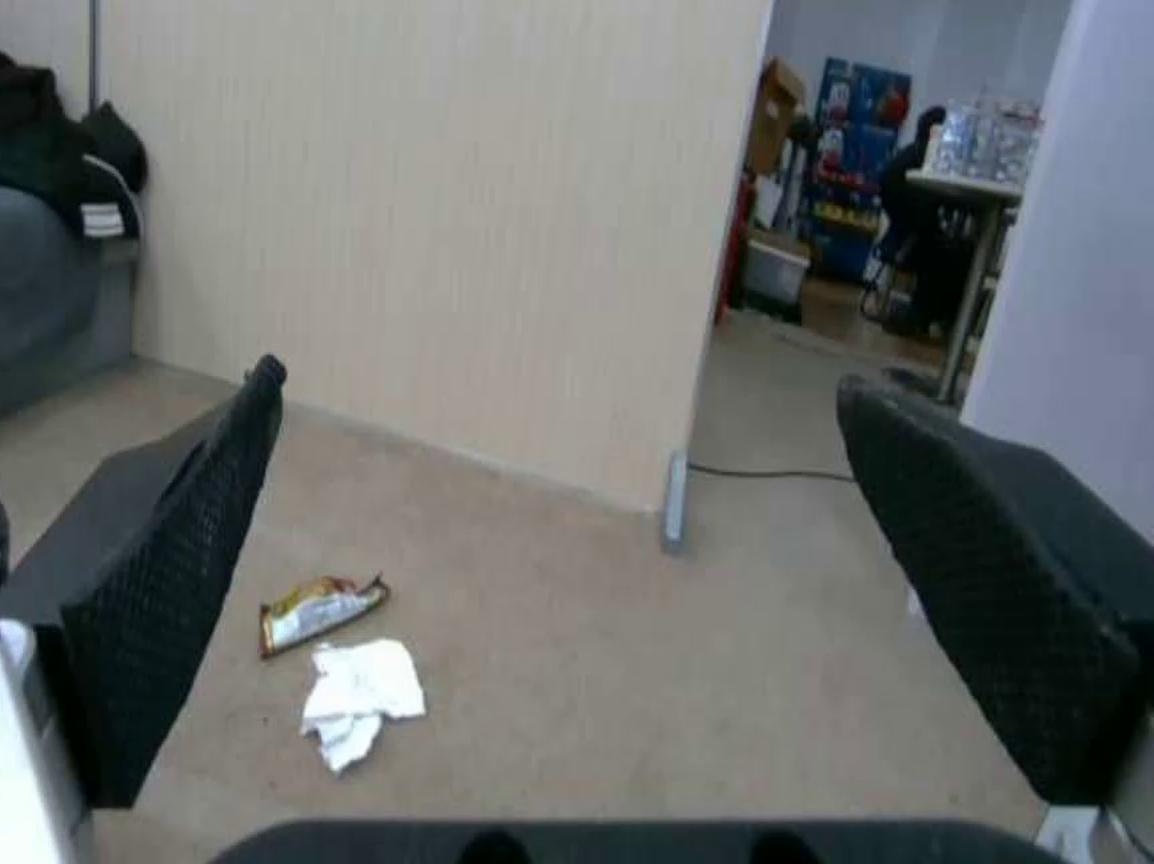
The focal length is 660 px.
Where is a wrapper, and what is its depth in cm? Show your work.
Pixel: (319, 608)
Edge pixels: (260, 634), (381, 579)
Size in the image = √((381 − 260)² + (634 − 579)²) = 133 px
Actual size ≈ 18.2 cm
Depth = focal length × actual size / size in the image = 660 × 18.2 / 133 = 90.3 cm
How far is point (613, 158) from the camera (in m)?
1.25
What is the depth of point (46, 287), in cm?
113.6
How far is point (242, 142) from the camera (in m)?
1.34
